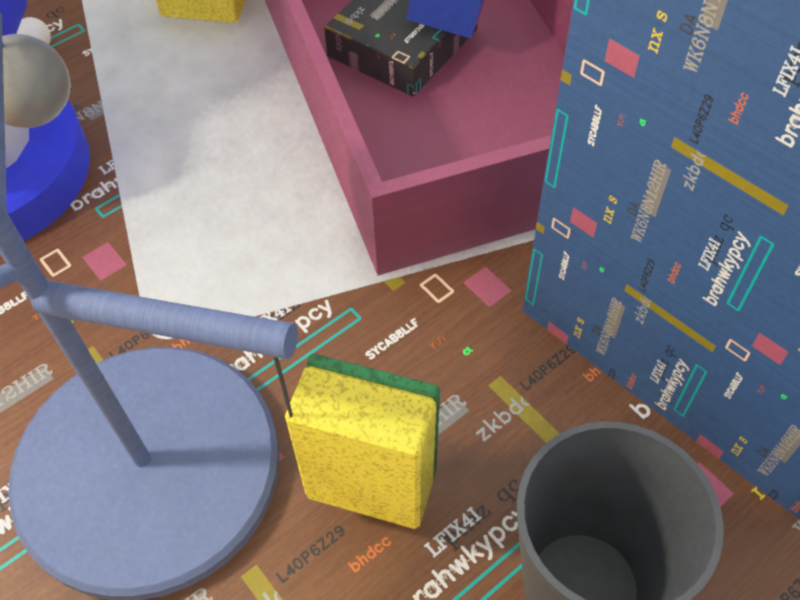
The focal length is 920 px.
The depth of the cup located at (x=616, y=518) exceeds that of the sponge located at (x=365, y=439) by 2.7 inches.
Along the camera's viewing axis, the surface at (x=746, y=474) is 19.3 inches out.
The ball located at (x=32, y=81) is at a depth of 15.2 inches.
